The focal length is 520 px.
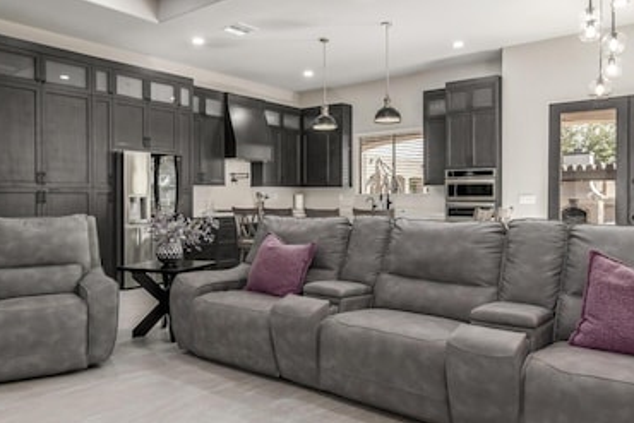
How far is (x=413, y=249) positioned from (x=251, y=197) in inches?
223

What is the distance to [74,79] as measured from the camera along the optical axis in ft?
19.4

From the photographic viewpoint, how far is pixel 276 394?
3075mm

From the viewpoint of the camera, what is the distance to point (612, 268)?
2.46 m

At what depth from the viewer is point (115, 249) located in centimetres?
633

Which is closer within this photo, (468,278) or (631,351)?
(631,351)

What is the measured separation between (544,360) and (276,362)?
1.57 meters

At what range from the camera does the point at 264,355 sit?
3.26 m

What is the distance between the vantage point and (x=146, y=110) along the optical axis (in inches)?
262

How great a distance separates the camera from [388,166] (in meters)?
8.60

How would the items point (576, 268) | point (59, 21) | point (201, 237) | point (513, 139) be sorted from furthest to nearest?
point (513, 139)
point (59, 21)
point (201, 237)
point (576, 268)

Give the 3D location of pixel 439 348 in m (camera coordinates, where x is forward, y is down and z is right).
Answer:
(2.54, 0.66, 0.59)

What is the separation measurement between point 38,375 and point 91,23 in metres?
3.93

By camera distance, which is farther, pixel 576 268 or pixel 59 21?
pixel 59 21

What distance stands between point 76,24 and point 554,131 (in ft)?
18.4

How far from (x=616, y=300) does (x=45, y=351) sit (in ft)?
10.4

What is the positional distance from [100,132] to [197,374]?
3.83 m

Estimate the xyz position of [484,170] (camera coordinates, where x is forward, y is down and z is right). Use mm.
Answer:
(6726, -533, 2136)

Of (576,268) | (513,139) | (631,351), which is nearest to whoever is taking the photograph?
(631,351)

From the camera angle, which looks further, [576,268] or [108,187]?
[108,187]

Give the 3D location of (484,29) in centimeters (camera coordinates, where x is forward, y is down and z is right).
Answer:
(590, -206, 189)

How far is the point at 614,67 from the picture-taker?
4.04m

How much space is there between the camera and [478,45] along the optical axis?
21.4ft
